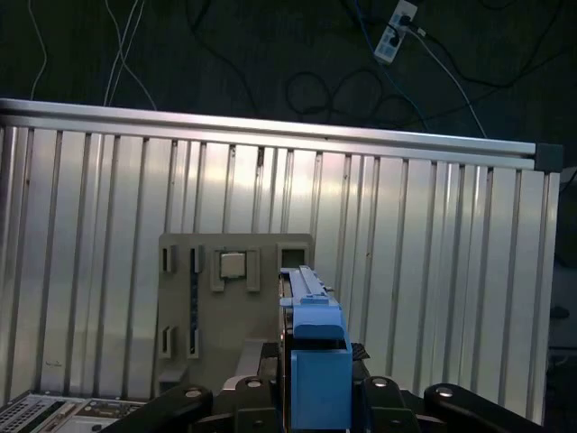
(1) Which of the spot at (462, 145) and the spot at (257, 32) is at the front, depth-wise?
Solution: The spot at (462, 145).
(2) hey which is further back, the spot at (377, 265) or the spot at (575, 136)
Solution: The spot at (575, 136).
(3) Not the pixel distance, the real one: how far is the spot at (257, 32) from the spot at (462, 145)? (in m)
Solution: 1.10 meters.
